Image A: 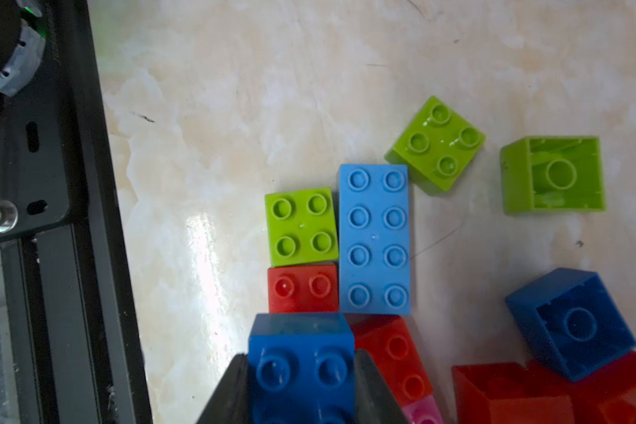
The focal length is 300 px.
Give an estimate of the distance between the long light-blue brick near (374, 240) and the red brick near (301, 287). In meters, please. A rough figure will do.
0.04
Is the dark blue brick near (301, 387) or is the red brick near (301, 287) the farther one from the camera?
red brick
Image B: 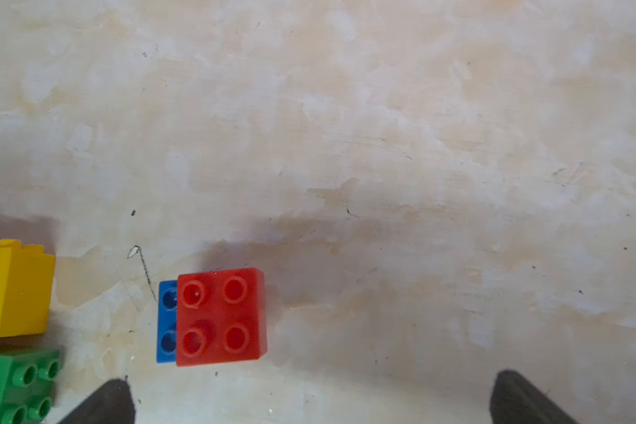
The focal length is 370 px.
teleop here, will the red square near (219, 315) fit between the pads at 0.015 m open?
No.
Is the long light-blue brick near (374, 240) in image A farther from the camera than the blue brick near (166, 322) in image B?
No.
